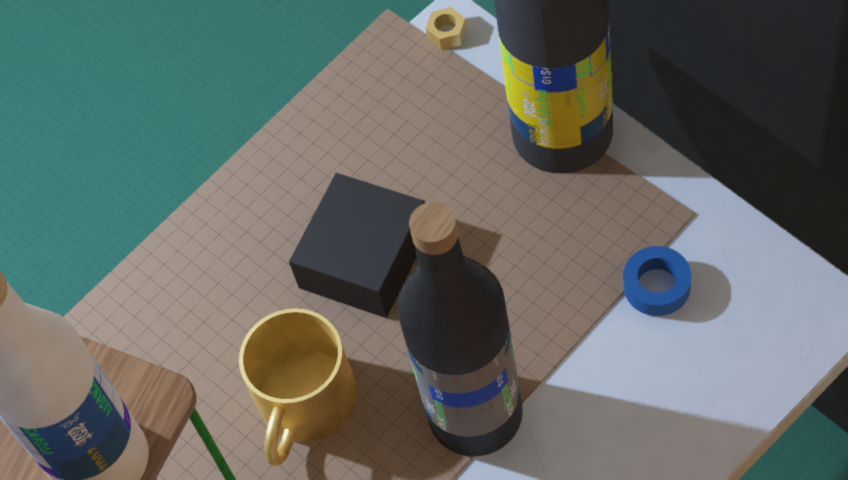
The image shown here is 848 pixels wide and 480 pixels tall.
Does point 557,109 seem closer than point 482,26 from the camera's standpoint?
Yes

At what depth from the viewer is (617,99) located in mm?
1832

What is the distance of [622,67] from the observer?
1770mm

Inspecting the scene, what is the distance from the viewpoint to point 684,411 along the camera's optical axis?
1.334 metres

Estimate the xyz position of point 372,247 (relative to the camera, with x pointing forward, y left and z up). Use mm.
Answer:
(1384, 42, -6)

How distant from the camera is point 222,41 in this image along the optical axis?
237.9 centimetres

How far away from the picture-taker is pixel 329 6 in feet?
7.831

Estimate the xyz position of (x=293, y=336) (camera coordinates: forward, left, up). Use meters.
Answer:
(1.366, 0.105, -0.078)

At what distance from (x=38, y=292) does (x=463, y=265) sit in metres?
1.198

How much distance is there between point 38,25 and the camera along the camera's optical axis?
2432mm

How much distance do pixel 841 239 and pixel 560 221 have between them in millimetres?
379

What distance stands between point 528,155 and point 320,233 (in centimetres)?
19.4

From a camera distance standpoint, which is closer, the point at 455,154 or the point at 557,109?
the point at 557,109

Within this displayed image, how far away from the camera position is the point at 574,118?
4.538 ft

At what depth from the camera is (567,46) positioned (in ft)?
4.257

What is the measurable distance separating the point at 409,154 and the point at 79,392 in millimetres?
618

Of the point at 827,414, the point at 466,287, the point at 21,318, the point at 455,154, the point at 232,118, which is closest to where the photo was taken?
the point at 21,318

